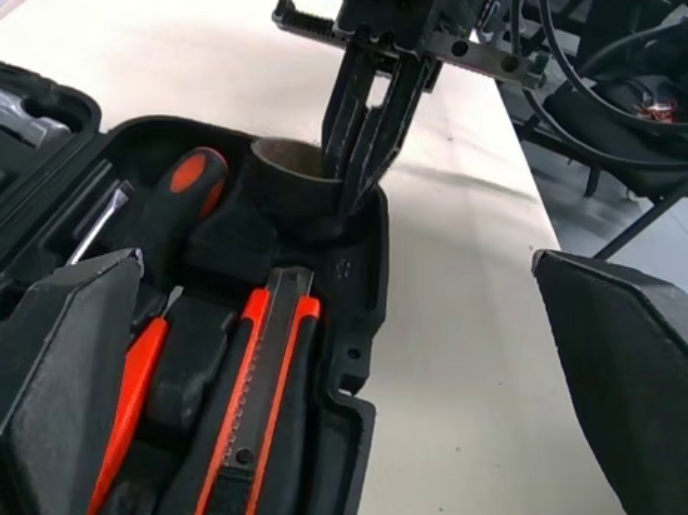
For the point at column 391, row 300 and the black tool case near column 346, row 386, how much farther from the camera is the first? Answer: 6.2 centimetres
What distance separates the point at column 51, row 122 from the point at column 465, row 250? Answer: 21.0 centimetres
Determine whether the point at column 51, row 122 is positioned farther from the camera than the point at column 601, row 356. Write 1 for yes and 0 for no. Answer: 1
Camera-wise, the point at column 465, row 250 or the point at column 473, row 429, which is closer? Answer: the point at column 473, row 429
